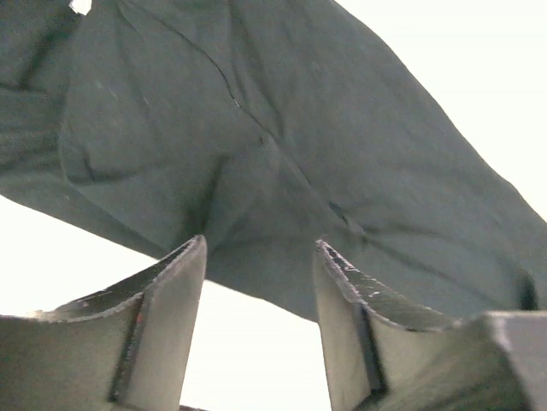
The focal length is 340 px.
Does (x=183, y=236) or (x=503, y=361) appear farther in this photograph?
(x=183, y=236)

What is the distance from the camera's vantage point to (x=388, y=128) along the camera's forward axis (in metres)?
0.290

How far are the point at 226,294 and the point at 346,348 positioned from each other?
0.667 ft

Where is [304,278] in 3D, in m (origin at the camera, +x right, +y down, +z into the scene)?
(0.029, 0.063, 0.297)

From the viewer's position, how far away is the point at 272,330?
0.991ft

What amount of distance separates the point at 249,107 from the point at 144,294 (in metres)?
0.186

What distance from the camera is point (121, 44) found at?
0.206 m

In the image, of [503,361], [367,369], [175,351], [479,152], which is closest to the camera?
[503,361]

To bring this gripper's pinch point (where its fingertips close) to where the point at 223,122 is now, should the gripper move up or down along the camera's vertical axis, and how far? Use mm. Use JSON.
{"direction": "up", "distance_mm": 78}

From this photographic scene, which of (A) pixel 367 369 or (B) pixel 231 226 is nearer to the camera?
(A) pixel 367 369

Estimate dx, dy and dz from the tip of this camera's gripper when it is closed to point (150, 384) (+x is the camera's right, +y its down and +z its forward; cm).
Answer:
(-2.6, 2.9, -6.3)

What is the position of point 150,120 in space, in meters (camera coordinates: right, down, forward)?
(-0.081, -0.058, 0.222)

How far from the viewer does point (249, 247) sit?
269 mm

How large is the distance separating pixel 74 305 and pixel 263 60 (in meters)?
0.211

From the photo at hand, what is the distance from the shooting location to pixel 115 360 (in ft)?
0.220

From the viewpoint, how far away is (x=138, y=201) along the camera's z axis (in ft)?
0.742

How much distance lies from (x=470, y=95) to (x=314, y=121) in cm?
16.9

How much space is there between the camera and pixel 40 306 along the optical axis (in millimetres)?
228

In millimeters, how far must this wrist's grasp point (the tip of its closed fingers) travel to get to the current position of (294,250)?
138

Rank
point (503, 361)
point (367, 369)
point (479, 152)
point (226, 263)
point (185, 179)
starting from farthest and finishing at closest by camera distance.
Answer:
1. point (479, 152)
2. point (226, 263)
3. point (185, 179)
4. point (367, 369)
5. point (503, 361)

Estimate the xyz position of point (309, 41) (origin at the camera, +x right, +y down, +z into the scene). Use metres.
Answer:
(0.028, -0.123, 0.247)

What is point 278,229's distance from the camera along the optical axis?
273mm

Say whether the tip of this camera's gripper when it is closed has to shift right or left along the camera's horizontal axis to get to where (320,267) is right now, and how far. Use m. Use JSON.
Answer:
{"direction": "right", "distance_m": 0.025}

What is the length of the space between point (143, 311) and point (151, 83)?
0.588 ft

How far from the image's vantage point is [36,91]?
0.645 ft

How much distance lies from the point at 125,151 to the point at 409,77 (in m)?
0.237

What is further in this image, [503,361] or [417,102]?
[417,102]
